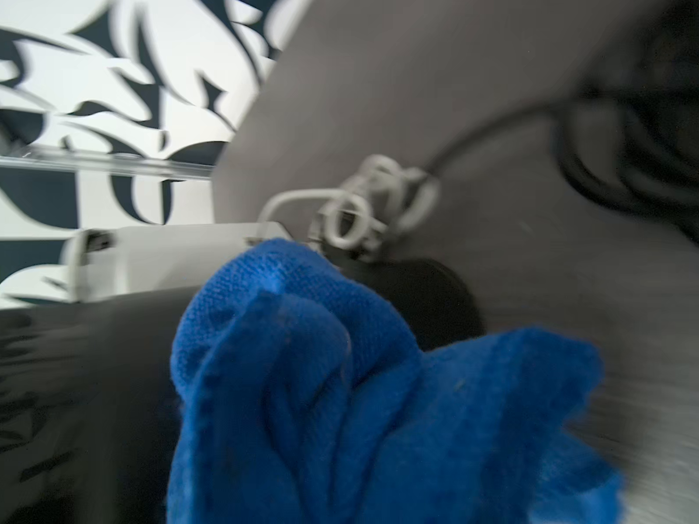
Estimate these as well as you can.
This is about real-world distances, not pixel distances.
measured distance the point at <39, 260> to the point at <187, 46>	0.535 m
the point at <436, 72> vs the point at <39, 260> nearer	the point at <436, 72>
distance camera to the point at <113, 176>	0.629 m
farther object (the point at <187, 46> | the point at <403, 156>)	the point at <187, 46>
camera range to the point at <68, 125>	0.488 m
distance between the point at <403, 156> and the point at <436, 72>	0.051 m
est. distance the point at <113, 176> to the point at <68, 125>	0.153 m
